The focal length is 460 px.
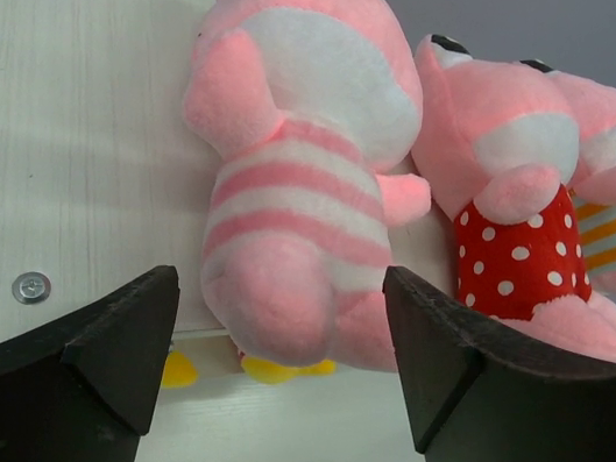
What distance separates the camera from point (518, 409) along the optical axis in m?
0.063

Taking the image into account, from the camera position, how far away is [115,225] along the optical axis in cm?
18.1

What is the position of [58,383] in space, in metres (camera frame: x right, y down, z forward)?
(-0.043, 0.026, 0.077)

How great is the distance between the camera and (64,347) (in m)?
0.082

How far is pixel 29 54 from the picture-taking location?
0.610ft

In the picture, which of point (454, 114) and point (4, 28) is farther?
point (454, 114)

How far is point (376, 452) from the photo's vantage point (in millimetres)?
617

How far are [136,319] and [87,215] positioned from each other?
0.268 feet

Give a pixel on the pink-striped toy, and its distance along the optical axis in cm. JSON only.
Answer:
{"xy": [296, 171], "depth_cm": 15.8}

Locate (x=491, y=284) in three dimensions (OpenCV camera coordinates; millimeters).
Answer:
(96, 28, 240)

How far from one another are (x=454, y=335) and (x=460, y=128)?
182 millimetres

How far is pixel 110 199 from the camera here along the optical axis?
183 mm

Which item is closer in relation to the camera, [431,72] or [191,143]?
[191,143]

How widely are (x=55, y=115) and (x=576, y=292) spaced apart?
264 millimetres

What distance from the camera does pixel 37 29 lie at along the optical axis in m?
0.192

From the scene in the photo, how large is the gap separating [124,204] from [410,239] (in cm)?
16.4

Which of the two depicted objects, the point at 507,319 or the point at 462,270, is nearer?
the point at 507,319

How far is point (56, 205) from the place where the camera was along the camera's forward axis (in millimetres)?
170
